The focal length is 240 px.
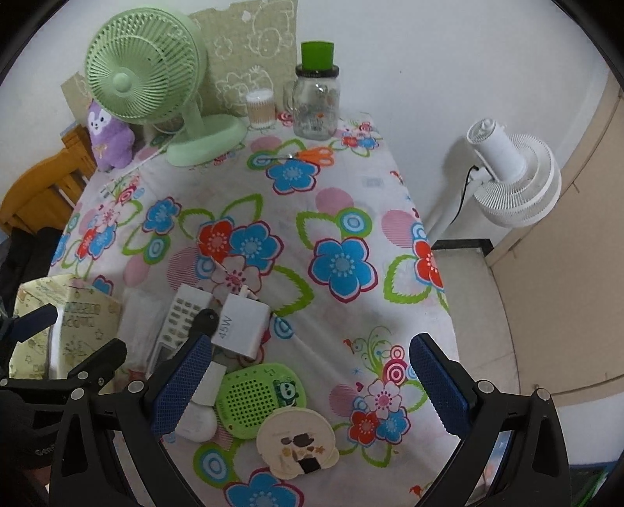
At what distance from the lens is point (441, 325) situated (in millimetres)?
248

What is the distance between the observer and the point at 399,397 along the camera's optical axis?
8.38 inches

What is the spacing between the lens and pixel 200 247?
29.6 centimetres

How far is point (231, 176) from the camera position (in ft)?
1.176

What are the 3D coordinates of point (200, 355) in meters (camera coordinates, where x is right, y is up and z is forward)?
(-0.051, -0.042, 0.099)

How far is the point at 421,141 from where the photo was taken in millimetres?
558

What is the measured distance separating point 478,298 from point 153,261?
1.345 meters

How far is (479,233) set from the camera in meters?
1.035

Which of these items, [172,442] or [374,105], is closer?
[172,442]

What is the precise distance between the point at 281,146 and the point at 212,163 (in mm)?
129

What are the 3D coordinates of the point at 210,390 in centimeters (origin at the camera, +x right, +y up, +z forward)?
(-9.6, -11.9, 19.5)

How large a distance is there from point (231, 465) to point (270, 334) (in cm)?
15.6

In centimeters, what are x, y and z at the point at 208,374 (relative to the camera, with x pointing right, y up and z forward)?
(-9.5, -10.1, 19.5)

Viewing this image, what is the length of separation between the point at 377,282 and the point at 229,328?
0.565 ft

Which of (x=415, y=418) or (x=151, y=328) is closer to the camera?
(x=415, y=418)

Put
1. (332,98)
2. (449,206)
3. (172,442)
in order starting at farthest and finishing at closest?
(449,206)
(332,98)
(172,442)

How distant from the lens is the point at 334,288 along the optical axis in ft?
0.888

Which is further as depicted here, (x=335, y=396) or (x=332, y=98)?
(x=332, y=98)

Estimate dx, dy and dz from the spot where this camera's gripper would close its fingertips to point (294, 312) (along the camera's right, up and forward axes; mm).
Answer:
(-18, -12, 128)

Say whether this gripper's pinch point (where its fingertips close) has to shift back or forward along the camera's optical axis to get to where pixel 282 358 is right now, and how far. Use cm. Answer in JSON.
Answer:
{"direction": "forward", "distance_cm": 10.5}

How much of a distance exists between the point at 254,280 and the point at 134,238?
225 mm

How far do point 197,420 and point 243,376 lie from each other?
0.231ft

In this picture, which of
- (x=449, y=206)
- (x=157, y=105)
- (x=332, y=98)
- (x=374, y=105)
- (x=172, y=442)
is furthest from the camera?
(x=449, y=206)

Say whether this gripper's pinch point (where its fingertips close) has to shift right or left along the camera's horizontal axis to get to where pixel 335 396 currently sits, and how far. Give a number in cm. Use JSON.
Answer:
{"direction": "right", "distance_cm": 2.5}

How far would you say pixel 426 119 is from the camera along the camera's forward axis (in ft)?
1.619

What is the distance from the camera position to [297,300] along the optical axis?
264 millimetres

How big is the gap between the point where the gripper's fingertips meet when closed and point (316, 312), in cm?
12.9
